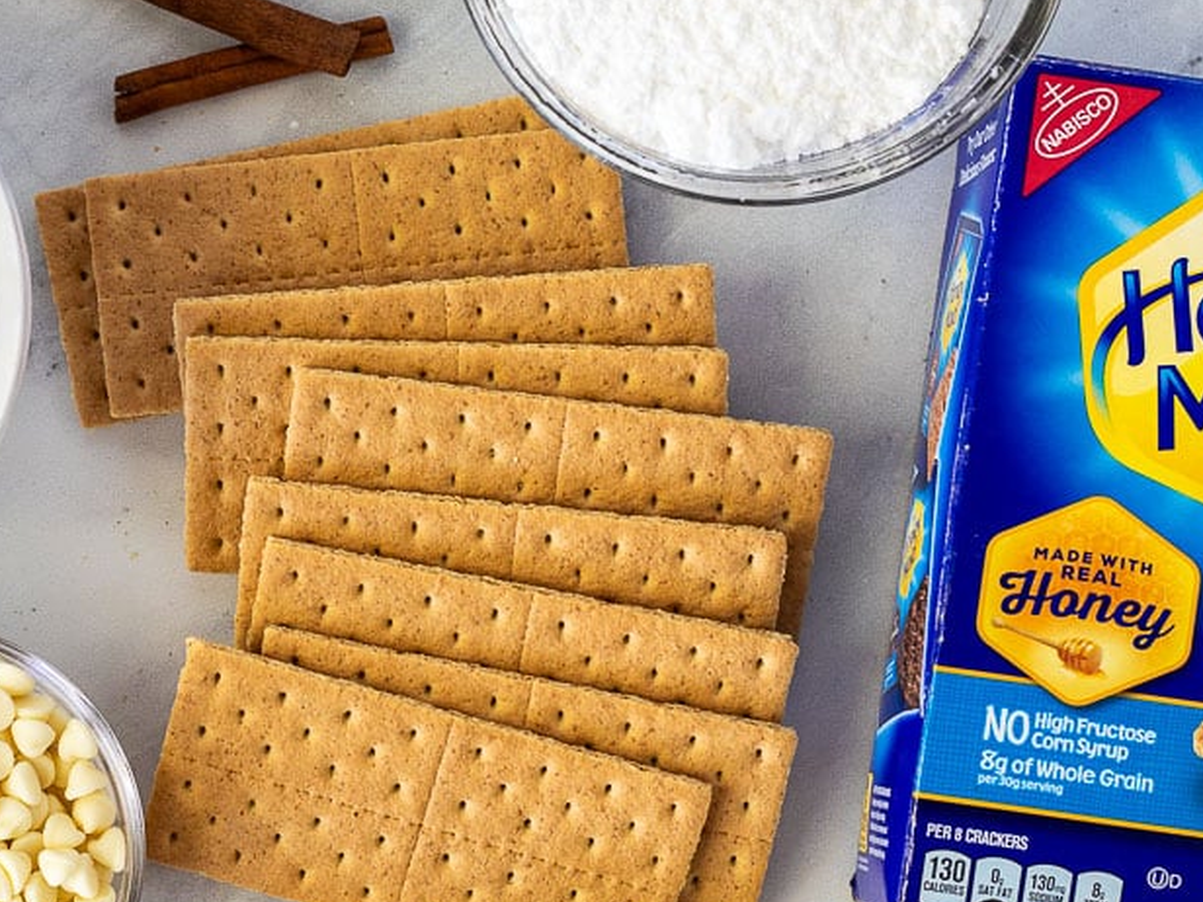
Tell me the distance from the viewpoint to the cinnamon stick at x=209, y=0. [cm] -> Approx. 53.4 cm
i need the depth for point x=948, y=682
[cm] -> Approx. 46.9 cm
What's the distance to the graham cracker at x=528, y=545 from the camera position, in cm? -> Approx. 51.7 cm
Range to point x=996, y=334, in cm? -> Approx. 46.9 cm
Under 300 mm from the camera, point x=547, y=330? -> Nope
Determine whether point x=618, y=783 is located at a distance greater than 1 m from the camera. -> Nope
